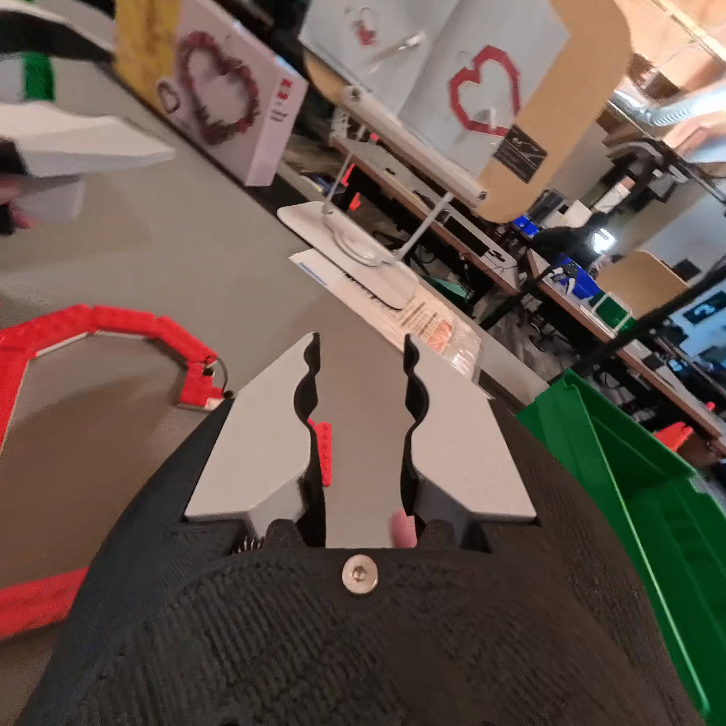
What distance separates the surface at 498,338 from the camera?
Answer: around 302.9 cm
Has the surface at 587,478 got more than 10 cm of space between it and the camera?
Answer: yes
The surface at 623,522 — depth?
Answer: around 20.7 cm
